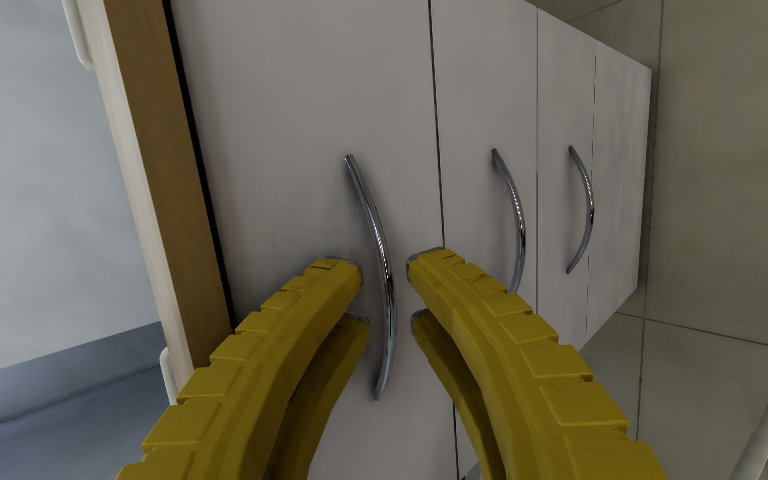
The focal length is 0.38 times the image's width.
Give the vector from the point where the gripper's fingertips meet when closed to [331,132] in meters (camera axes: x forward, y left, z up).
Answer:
(0.018, 0.029, 0.083)

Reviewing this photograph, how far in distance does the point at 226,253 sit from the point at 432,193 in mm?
135

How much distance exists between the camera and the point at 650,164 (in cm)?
57.7

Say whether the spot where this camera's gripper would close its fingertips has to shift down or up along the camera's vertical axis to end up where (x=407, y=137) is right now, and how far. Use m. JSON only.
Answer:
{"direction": "up", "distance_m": 0.092}

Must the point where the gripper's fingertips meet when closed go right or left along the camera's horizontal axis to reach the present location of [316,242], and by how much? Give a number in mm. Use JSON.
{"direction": "left", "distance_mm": 37}

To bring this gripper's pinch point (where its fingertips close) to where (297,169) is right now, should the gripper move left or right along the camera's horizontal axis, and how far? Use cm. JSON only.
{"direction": "left", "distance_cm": 4.4}

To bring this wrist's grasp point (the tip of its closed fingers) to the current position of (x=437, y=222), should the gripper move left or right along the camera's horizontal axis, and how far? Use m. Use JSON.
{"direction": "right", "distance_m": 0.036}

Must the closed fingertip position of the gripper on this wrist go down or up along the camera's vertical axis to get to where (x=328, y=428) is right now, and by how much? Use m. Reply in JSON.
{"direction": "down", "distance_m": 0.080}

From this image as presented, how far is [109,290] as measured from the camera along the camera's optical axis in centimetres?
151.7

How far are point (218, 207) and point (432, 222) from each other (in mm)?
135

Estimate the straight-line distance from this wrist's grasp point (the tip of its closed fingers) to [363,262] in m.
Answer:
0.04

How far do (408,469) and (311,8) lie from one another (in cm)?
29.2

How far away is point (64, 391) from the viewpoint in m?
2.62

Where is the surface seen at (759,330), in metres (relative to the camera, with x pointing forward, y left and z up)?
(0.515, -0.618, -0.149)

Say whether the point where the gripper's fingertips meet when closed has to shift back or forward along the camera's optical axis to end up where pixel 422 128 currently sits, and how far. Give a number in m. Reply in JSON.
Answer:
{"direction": "forward", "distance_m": 0.059}

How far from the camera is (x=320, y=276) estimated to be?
0.12 metres

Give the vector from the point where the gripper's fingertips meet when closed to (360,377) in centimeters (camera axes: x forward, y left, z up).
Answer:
(4.5, 1.6, -5.6)

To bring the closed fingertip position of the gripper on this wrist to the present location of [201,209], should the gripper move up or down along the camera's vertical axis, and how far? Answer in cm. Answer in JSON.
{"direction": "up", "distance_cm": 3.9}

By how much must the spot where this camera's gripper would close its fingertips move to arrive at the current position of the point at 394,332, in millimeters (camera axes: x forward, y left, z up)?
(25, -4, -23)

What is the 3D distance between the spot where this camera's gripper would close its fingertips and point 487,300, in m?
0.06
